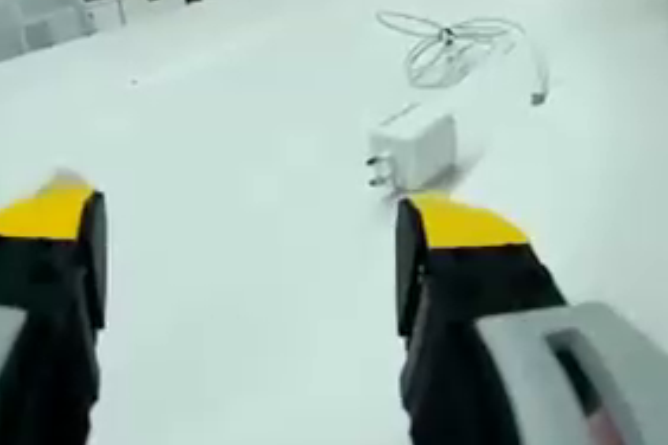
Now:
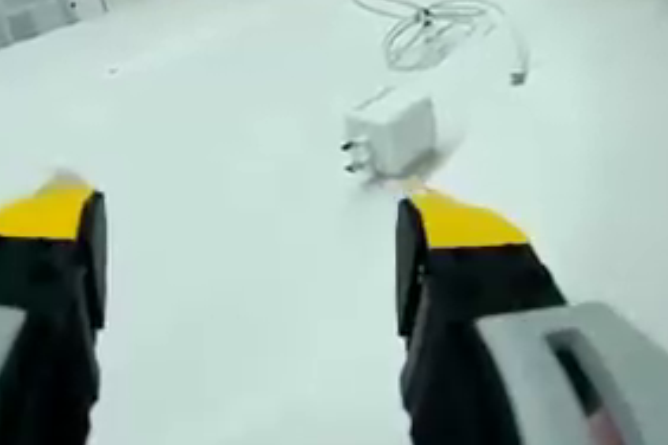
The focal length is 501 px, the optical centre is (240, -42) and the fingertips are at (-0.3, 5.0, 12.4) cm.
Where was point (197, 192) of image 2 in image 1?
[215, 202]
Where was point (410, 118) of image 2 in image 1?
[433, 134]
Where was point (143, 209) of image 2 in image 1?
[159, 217]
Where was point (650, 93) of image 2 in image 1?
[663, 114]
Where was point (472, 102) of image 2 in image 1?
[493, 120]
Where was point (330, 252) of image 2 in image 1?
[349, 262]
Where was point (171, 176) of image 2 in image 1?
[189, 185]
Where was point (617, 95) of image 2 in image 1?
[632, 115]
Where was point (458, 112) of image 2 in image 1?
[478, 129]
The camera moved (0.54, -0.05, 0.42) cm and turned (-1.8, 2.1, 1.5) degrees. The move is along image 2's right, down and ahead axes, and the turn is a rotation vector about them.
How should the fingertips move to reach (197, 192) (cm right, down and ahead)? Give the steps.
In image 1: (215, 202)
Lens distortion: too large to triangulate
Depth by eye ~ 27.9 cm
Right of the camera ~ -2.6 cm
Down from the camera ~ 14.2 cm
From the fingertips = (right, down, depth) - fingertips = (-2.6, 14.2, 27.9) - (-0.3, 5.0, 12.4) = (-2.3, 9.2, 15.5) cm
If I closed now, would that point be between the fingertips? no
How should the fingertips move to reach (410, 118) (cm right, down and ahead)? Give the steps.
In image 1: (433, 134)
Lens distortion: too large to triangulate
Depth by eye ~ 24.2 cm
Right of the camera ~ 8.9 cm
Down from the camera ~ 8.4 cm
From the fingertips = (right, down, depth) - fingertips = (8.9, 8.4, 24.2) - (-0.3, 5.0, 12.4) = (9.2, 3.4, 11.8) cm
If I closed now, would that point be between the fingertips? no
